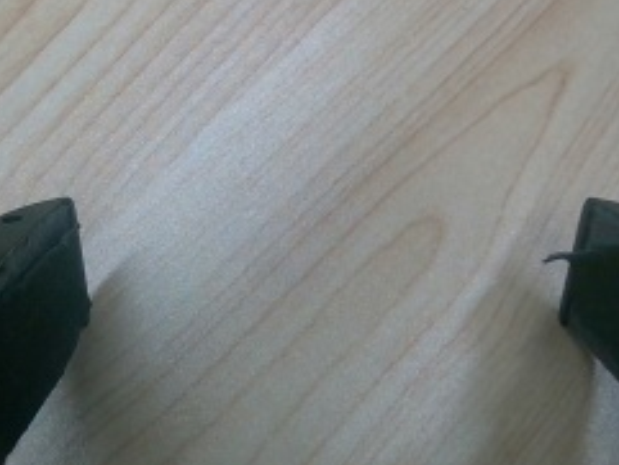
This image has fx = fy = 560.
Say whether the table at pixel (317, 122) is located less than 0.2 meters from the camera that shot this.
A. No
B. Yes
B
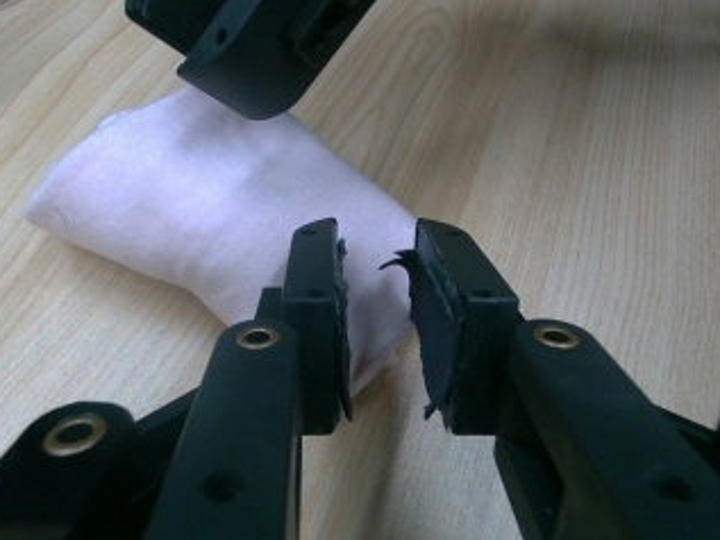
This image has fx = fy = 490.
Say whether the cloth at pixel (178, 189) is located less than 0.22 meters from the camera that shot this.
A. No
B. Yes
B
